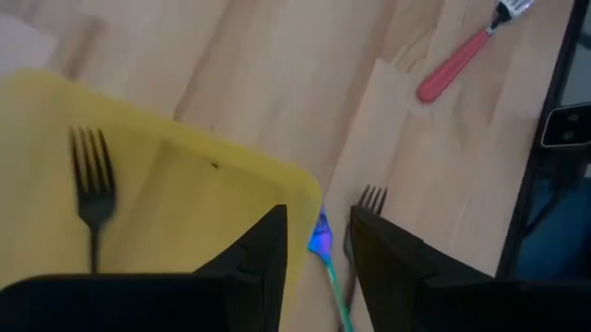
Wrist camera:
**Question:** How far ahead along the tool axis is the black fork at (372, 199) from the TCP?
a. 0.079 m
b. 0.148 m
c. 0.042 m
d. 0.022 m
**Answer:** b

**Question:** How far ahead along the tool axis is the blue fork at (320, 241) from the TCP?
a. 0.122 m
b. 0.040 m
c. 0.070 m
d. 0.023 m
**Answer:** a

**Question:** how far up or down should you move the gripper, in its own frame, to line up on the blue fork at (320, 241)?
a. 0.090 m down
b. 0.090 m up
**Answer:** a

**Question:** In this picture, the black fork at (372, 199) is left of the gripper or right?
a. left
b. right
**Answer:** b

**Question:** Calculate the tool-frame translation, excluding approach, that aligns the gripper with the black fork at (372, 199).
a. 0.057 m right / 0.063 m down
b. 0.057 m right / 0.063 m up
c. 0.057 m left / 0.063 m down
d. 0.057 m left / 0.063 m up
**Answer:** a

